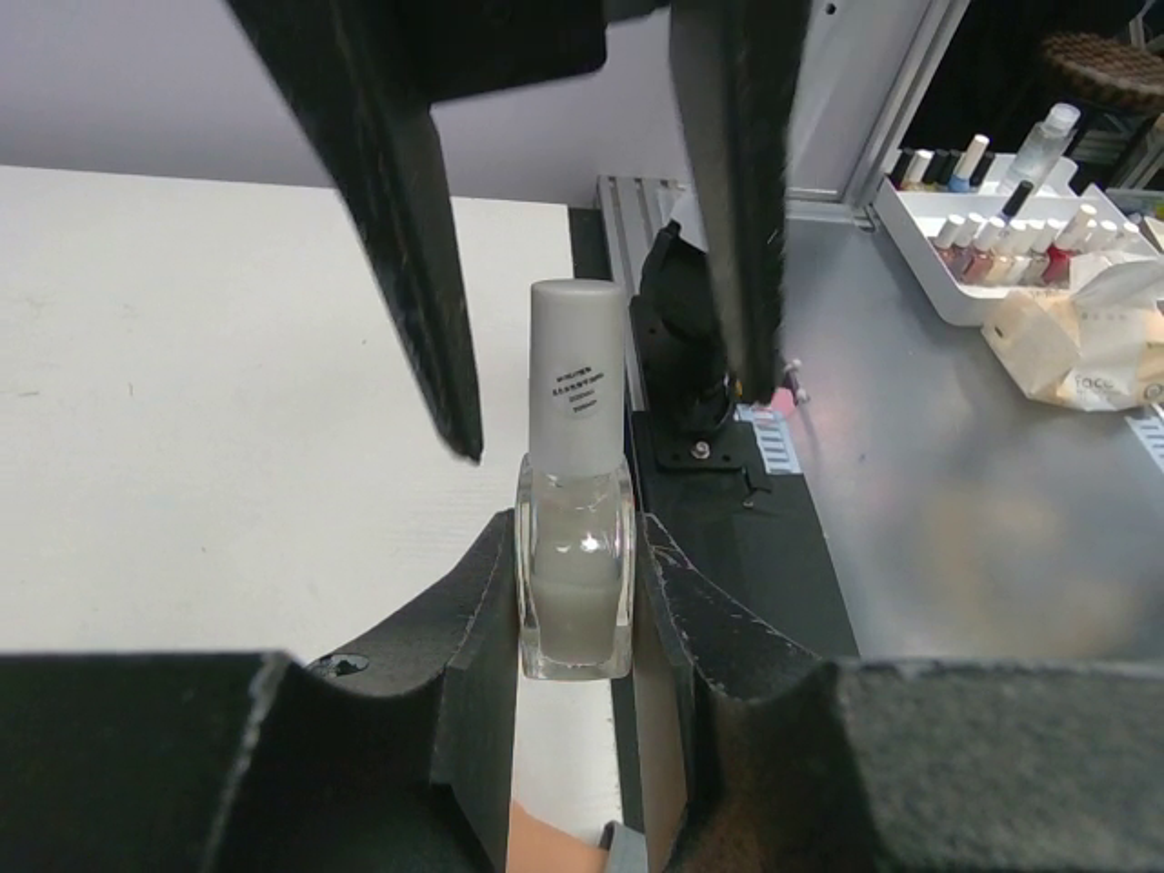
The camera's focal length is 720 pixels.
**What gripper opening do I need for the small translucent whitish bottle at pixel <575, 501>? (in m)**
0.020 m

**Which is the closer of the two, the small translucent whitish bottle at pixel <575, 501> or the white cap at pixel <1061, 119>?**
the small translucent whitish bottle

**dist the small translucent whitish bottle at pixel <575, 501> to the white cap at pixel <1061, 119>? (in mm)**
894 mm

